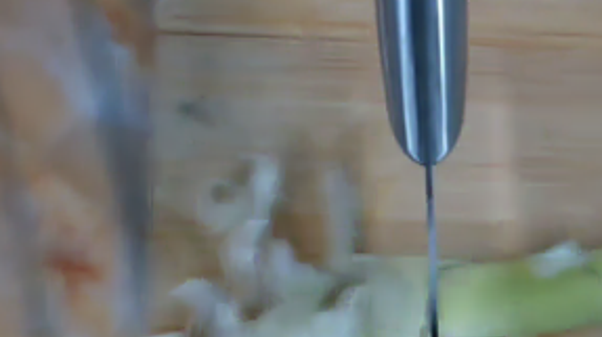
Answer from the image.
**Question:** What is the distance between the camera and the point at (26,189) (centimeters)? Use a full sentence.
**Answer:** Looking through the camera, the point at (26,189) is about 35.5 centimeters away.

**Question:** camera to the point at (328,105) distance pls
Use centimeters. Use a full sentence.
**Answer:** The estimated depth of the point at (328,105) from the camera is 31.8 centimeters.

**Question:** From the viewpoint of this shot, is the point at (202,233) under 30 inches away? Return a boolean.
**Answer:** True

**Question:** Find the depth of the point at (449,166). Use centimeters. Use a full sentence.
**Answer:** Seen from the camera, the point at (449,166) lies at a depth of 31.6 centimeters.

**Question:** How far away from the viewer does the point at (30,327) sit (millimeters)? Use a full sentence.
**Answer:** From the viewpoint of this photo, the point at (30,327) is 363 millimeters away.

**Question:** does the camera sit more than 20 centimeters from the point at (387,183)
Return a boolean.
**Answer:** True

